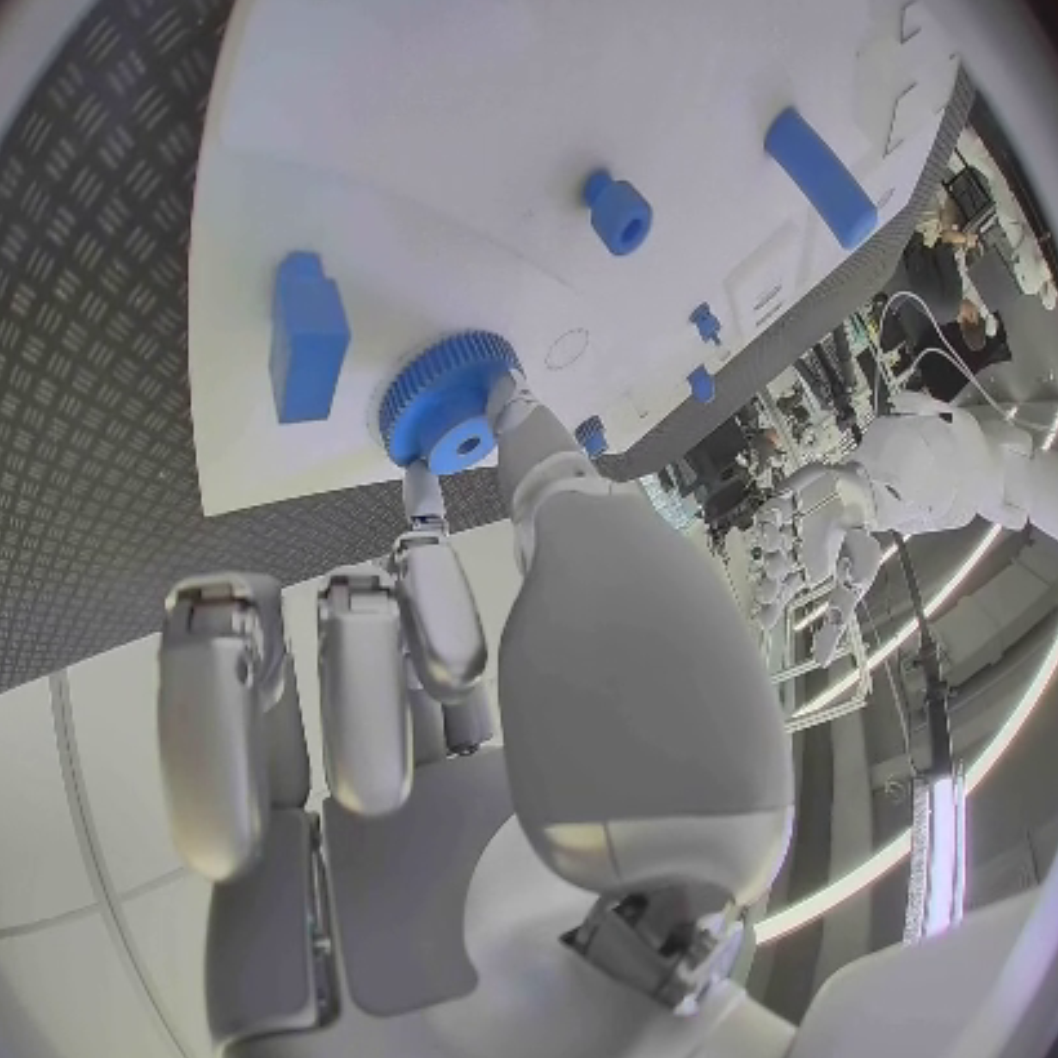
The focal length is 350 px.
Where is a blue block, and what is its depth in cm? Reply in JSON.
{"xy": [308, 316], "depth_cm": 5.4}
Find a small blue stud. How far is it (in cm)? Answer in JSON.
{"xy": [618, 212], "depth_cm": 6.2}
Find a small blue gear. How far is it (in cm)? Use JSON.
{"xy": [434, 411], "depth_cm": 11.9}
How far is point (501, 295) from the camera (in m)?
0.103
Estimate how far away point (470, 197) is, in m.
0.065
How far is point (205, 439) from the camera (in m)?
0.082
